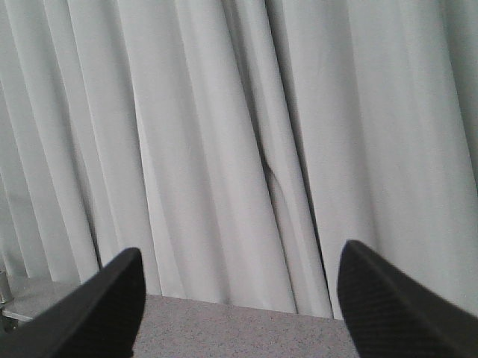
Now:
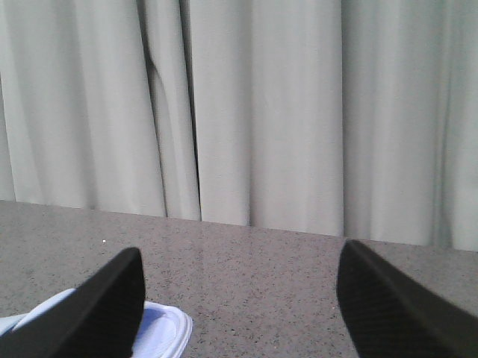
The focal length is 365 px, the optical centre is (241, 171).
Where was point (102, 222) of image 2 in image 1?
[239, 321]
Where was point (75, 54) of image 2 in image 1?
[202, 167]
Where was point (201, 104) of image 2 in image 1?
[320, 204]
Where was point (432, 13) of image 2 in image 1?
out of view
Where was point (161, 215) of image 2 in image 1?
[293, 313]
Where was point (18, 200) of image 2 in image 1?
[164, 294]
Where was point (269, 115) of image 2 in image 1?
[393, 210]
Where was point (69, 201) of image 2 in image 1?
[207, 296]
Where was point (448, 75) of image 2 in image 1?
out of view
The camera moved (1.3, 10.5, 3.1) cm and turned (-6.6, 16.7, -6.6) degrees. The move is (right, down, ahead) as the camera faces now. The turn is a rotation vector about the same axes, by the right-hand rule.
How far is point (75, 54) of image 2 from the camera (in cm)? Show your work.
Match in image 1: (202, 167)
Lens distortion: small
With the camera's turn undone = (202, 167) rotated by (6.6, -16.7, 6.6) degrees = (90, 111)
Parallax in y = 111 - 54 = 57 px
Pixels from centre = 111 - 171 = -60 px
Depth = (focal length * move down - pixels from centre * move ahead) / parallax = (365 * 10.5 - (-60) * 3.1) / 57 = (3832.5 - (-186)) / 57 = 4018.5 / 57 = 70.5 cm
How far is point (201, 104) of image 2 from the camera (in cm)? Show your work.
Match in image 1: (320, 204)
Lens distortion: small
With the camera's turn undone = (320, 204) rotated by (6.6, -16.7, 6.6) degrees = (211, 164)
Parallax in y = 164 - 104 = 60 px
Pixels from centre = 164 - 171 = -7 px
Depth = (focal length * move down - pixels from centre * move ahead) / parallax = (365 * 10.5 - (-7) * 3.1) / 60 = (3832.5 - (-21.7)) / 60 = 3854.2 / 60 = 64.2 cm
